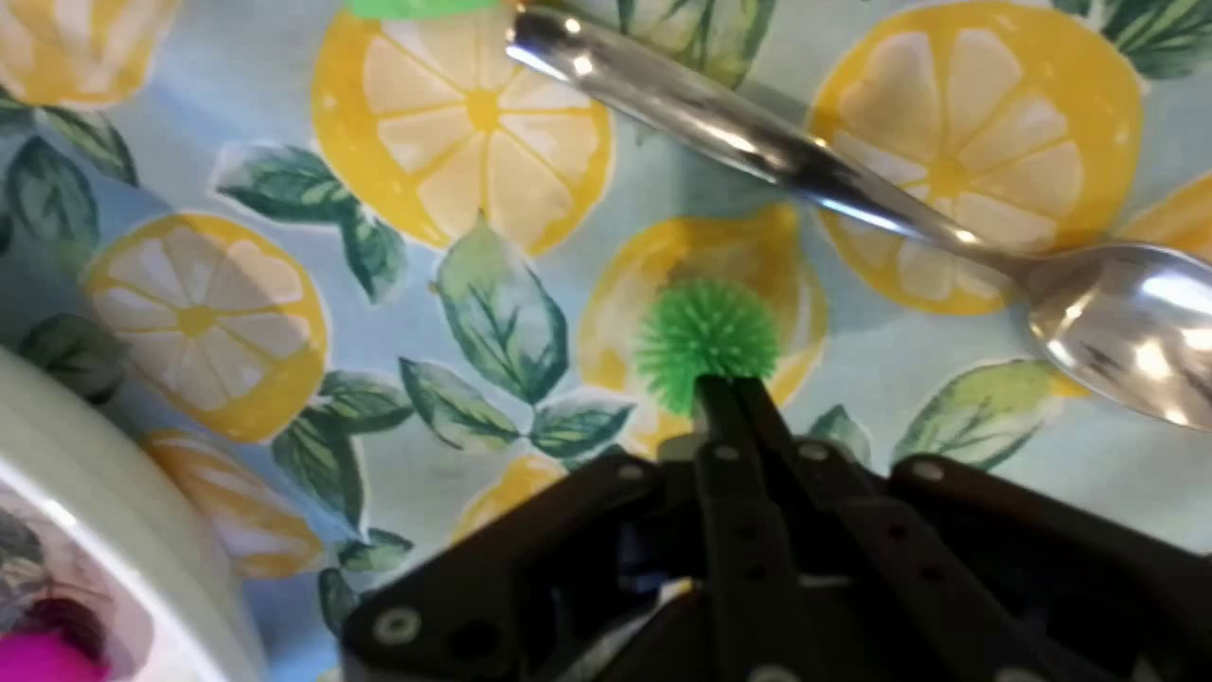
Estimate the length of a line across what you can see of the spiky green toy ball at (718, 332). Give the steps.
Real size ≈ 4.2 cm
Edges: (638, 369), (768, 310)
Apparent size = √((768 - 638)² + (369 - 310)²) = 143 px
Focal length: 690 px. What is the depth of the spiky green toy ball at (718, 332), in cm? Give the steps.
Distance = focal length · real size / apparent size = 690 · 4.2 / 143 = 20.3 cm
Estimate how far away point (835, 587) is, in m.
0.096
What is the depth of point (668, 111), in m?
0.172
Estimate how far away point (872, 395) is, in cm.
20.3
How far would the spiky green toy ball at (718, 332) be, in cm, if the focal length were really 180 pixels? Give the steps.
Distance = focal length · real size / apparent size = 180 · 4.2 / 143 = 5.3 cm
